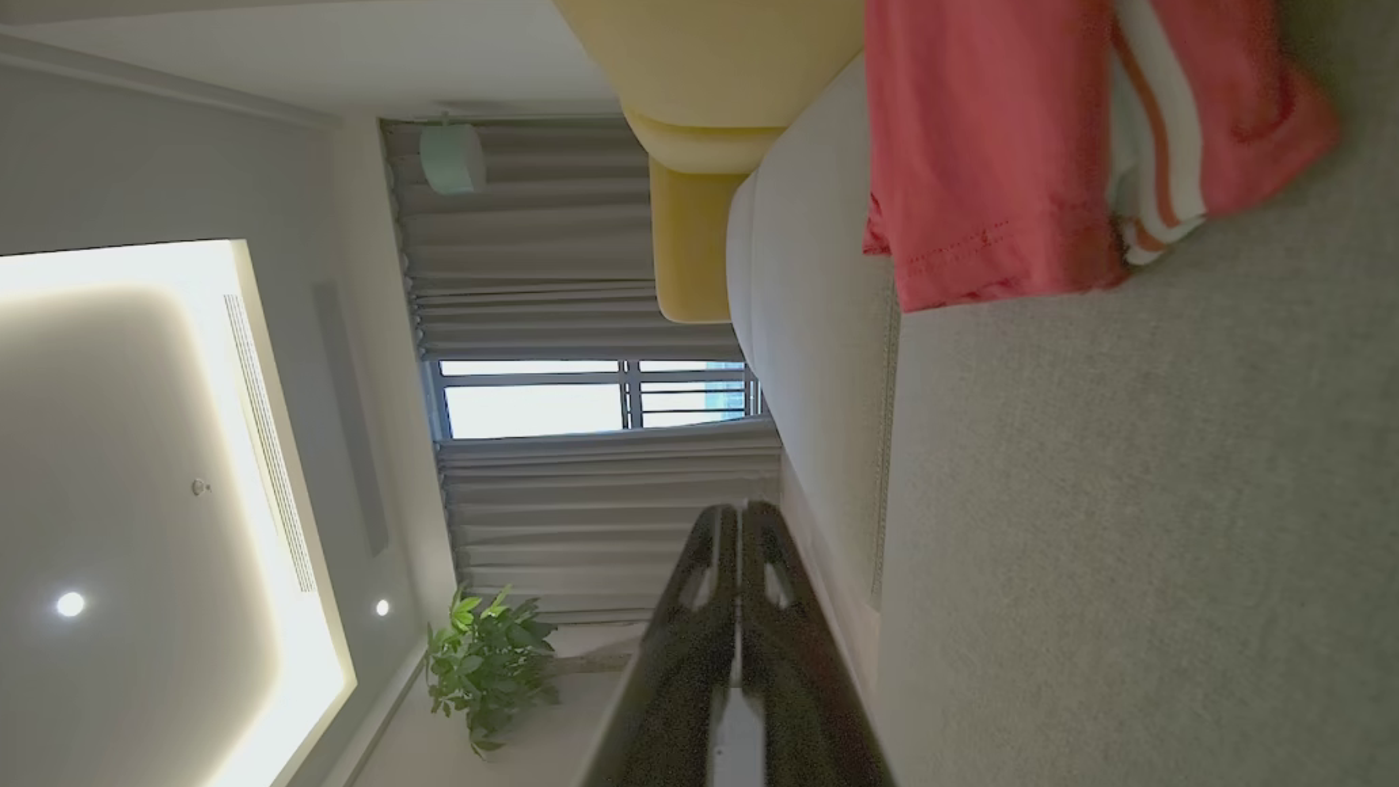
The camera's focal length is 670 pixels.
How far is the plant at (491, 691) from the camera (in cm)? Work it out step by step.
True size ≈ 70.8 cm
Edge pixels: (486, 607), (495, 747)
Apparent size = √((495 − 486)² + (747 − 607)²) = 140 px
Distance from the camera = focal length × true size / apparent size = 670 × 70.8 / 140 = 338.8 cm
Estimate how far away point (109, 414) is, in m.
2.229
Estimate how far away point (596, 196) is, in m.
3.450
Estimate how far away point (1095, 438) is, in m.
0.185
